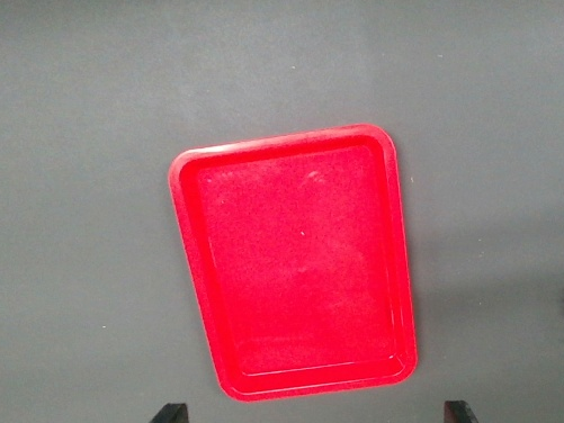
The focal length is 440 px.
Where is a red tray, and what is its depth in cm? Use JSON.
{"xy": [291, 218], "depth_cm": 54.0}
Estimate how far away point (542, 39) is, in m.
0.486
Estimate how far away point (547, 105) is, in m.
0.506
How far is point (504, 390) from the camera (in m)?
0.610
